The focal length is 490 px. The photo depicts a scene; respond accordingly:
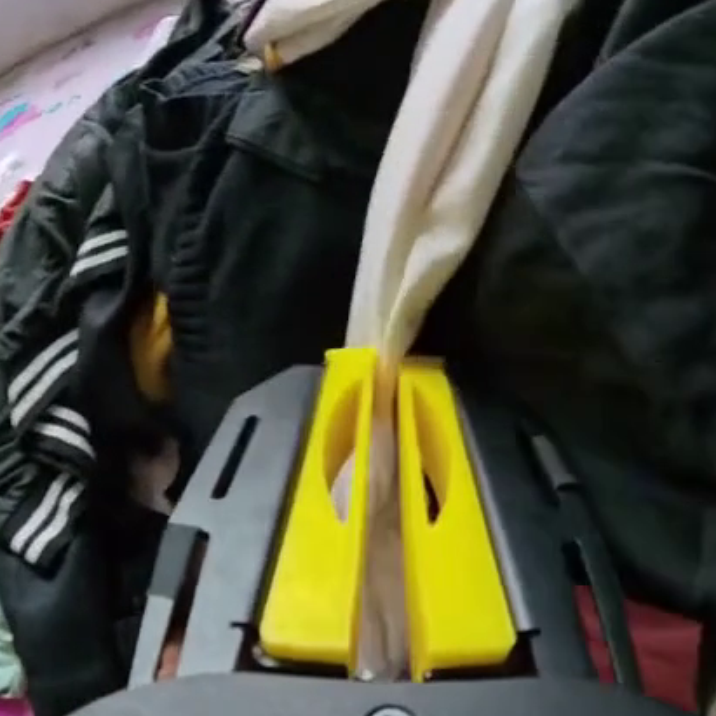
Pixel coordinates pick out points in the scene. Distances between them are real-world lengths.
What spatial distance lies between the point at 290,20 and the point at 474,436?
23.5 cm

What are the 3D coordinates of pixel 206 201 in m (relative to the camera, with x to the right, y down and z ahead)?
(-0.100, -0.102, 0.303)

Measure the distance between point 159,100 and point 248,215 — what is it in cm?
14.8

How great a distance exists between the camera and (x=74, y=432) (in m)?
0.365

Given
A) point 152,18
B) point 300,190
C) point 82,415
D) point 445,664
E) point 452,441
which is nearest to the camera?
point 445,664

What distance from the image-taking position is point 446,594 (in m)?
0.065

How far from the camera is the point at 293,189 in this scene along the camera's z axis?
25.3 centimetres

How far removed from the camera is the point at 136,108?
38.6 cm

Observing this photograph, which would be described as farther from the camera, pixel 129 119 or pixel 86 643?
pixel 129 119

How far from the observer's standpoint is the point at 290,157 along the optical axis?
250 millimetres

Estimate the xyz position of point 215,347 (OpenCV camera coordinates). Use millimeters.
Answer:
(-91, -7, 305)

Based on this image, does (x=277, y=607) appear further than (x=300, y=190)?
No

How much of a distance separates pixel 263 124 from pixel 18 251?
1.103 feet

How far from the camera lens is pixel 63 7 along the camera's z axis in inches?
44.54

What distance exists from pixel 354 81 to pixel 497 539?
235mm

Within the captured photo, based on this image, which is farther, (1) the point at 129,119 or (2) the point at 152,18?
(2) the point at 152,18

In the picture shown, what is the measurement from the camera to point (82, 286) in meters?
0.382

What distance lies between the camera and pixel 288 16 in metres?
0.218

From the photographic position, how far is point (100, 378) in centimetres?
37.9

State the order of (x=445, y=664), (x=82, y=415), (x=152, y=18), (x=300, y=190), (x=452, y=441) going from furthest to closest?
(x=152, y=18), (x=82, y=415), (x=300, y=190), (x=452, y=441), (x=445, y=664)

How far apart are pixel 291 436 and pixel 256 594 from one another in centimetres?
3.2

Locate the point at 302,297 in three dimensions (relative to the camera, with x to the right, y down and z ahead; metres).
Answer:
(-0.030, -0.033, 0.261)

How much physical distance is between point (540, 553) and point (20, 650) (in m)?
0.408
